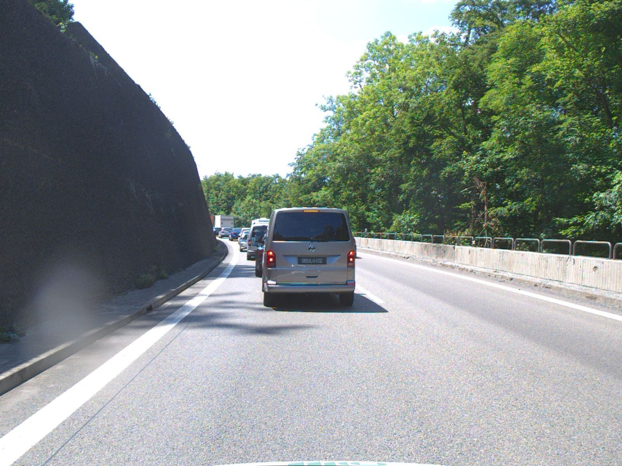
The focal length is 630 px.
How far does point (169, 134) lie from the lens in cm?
2920

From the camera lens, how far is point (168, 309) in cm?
1203

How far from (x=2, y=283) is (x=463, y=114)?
1535 inches

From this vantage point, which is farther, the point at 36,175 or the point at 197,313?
the point at 197,313

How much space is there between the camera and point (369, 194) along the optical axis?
6212 centimetres

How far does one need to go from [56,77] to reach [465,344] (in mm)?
9628

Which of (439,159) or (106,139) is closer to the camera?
(106,139)

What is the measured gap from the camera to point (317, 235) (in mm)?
12075

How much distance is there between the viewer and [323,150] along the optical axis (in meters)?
70.3

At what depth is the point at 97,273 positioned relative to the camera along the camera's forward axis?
39.6 ft

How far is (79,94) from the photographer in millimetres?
14289

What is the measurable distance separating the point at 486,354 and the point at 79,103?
10.5 m

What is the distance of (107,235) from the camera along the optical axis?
13.4 meters

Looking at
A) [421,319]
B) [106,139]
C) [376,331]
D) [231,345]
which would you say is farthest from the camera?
[106,139]

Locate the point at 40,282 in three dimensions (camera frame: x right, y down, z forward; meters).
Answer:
(-4.02, 0.70, 9.29)

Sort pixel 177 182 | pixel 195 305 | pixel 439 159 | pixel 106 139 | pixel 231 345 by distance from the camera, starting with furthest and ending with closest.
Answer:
pixel 439 159, pixel 177 182, pixel 106 139, pixel 195 305, pixel 231 345

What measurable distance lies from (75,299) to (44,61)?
4.84 m

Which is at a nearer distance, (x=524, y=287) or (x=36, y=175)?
(x=36, y=175)

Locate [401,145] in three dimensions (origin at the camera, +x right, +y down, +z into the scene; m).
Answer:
(6.10, -5.66, 42.44)

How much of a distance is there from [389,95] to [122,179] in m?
29.6

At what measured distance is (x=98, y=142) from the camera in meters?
14.6

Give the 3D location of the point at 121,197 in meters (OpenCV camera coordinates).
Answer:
(-4.74, -0.85, 15.60)

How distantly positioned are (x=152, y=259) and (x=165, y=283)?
1517mm
